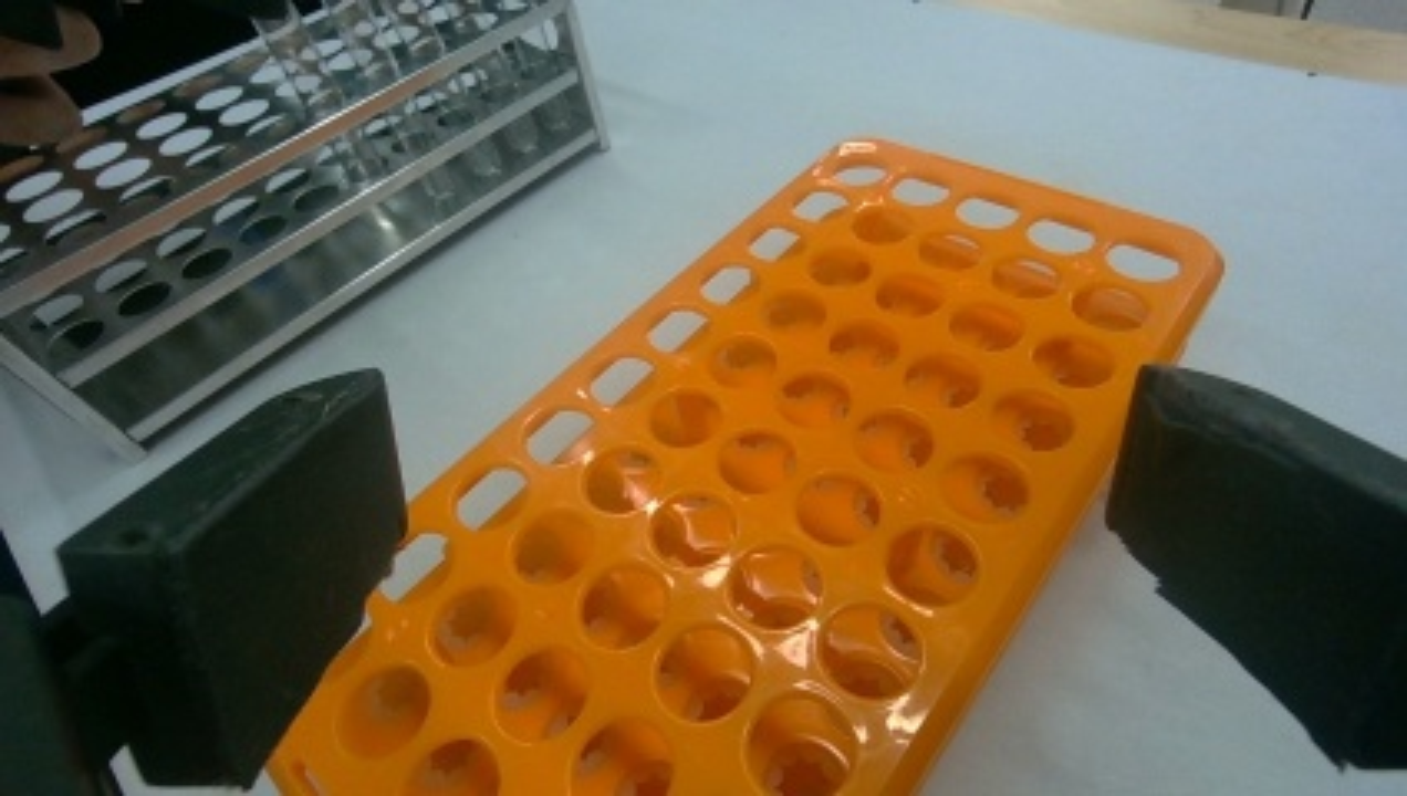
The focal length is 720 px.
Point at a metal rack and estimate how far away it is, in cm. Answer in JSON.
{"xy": [207, 157], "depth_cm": 25.0}
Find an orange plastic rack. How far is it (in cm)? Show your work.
Location: (748, 532)
Edge pixels: (542, 393), (991, 664)
Span in pixels = sqrt((991 - 542)**2 + (664 - 393)**2) = 524 px
Physical span ~ 12.1 cm
Depth = focal length * physical span / span in pixels = 720 * 12.1 / 524 = 16.6 cm
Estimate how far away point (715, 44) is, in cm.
41.7
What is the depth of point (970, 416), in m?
0.167
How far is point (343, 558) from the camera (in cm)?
7.6
